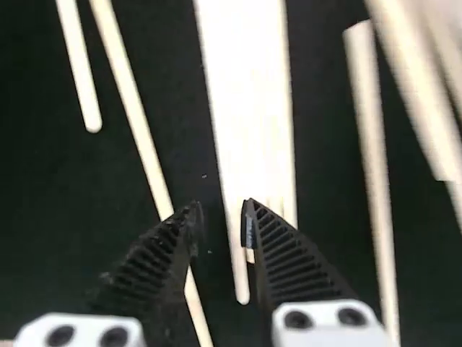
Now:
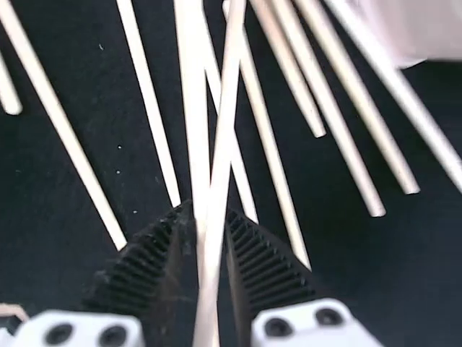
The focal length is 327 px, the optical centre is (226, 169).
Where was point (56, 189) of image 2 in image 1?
[128, 217]
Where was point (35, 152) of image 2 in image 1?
[111, 176]
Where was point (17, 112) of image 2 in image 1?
[97, 130]
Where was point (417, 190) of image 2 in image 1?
out of view
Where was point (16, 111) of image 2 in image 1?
[96, 129]
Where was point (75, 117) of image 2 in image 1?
[161, 140]
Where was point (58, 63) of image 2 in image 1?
[153, 80]
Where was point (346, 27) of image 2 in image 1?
out of view
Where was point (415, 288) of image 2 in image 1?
out of view
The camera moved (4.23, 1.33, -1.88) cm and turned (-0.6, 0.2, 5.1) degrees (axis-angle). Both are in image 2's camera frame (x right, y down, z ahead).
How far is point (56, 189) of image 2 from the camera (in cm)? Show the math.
Match in image 1: (128, 217)
Lens distortion: small
With the camera's turn undone = (128, 217) rotated by (0.6, -0.2, -5.1) degrees = (131, 222)
Shift in x = 131 − 56 = 75 px
Pixels from centre = 131 − 226 = -95 px
Depth = (focal length × move right − pixels from centre × move ahead) / shift = (327 × 4.23 − (-95) × (-1.88)) / 75 = (1383.21 − 178.6) / 75 = 1204.61 / 75 = 16.1 cm
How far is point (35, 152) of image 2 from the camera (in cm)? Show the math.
Match in image 1: (111, 176)
Lens distortion: small
With the camera's turn undone = (111, 176) rotated by (0.6, -0.2, -5.1) degrees = (111, 183)
Shift in x = 111 − 35 = 76 px
Pixels from centre = 111 − 226 = -115 px
Depth = (focal length × move right − pixels from centre × move ahead) / shift = (327 × 4.23 − (-115) × (-1.88)) / 76 = (1383.21 − 216.2) / 76 = 1167.01 / 76 = 15.4 cm
